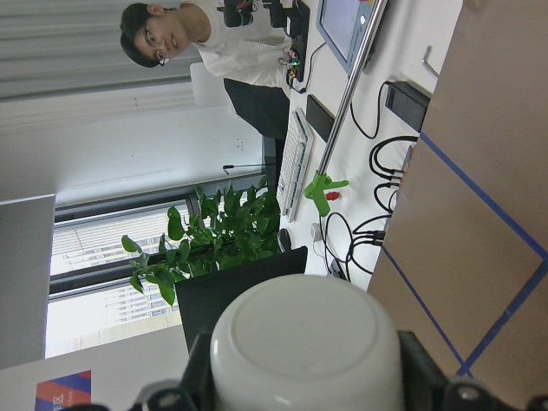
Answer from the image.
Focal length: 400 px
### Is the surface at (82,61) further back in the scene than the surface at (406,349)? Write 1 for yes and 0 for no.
1

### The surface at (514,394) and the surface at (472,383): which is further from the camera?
The surface at (514,394) is farther.

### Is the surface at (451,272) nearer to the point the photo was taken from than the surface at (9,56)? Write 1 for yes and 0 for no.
1

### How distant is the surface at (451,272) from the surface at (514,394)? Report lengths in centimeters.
About 16.5cm.

